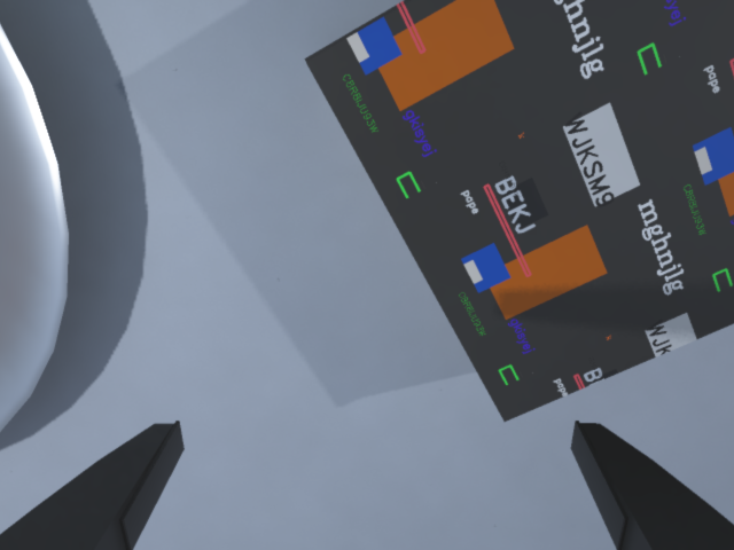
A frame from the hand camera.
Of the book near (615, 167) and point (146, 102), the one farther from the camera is point (146, 102).
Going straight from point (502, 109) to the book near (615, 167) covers 38 mm.
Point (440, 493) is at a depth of 243 mm.
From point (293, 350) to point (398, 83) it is 114 mm.
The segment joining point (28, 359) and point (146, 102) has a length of 100 mm.
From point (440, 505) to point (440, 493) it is 7 mm.
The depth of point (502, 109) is 151 mm.
